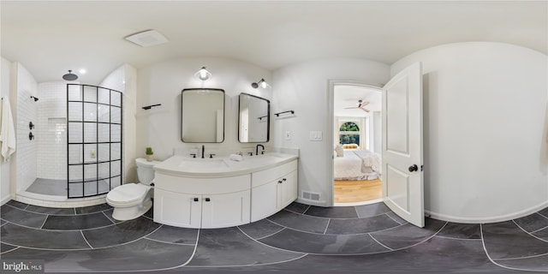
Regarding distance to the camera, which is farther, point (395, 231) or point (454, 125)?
point (454, 125)

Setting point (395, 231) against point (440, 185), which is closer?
point (395, 231)

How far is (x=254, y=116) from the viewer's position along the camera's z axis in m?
2.17

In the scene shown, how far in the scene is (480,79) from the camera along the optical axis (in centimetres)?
187

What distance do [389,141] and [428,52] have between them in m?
0.98

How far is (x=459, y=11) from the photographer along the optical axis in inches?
56.3

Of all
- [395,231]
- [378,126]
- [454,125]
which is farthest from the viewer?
[378,126]

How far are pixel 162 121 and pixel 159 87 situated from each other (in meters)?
0.27

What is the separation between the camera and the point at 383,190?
2312mm

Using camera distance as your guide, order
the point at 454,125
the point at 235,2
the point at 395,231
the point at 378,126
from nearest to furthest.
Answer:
the point at 235,2
the point at 395,231
the point at 454,125
the point at 378,126

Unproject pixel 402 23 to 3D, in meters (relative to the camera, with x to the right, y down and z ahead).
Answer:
(1.03, -0.91, 1.53)

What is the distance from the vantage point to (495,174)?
1.92m

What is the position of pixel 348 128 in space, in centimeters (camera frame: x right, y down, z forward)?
(256, -31, 657)

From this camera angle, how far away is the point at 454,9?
1.41 meters

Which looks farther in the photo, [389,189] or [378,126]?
[378,126]

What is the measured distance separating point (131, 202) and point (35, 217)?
21.3 inches

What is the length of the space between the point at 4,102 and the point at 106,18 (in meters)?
0.81

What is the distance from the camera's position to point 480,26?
1612mm

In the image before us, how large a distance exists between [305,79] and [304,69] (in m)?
0.11

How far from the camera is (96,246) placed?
1218 millimetres

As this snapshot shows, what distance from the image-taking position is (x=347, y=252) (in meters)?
1.29

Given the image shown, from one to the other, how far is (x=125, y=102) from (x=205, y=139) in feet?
2.19

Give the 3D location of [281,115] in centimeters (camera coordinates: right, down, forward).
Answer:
(9, -27, 239)
